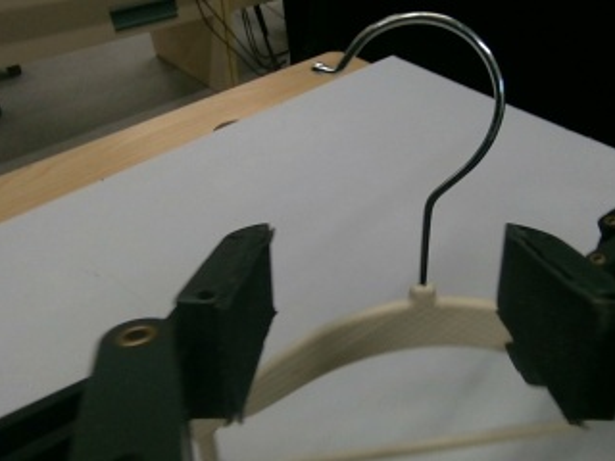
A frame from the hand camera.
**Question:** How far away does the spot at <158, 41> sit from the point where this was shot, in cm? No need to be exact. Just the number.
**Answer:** 189

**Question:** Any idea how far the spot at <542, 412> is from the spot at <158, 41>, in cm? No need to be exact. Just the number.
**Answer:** 207

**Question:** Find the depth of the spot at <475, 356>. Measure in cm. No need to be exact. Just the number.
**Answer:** 25

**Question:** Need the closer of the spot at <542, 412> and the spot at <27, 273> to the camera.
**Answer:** spot at <542, 412>

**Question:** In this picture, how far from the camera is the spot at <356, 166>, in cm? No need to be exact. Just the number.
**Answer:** 38

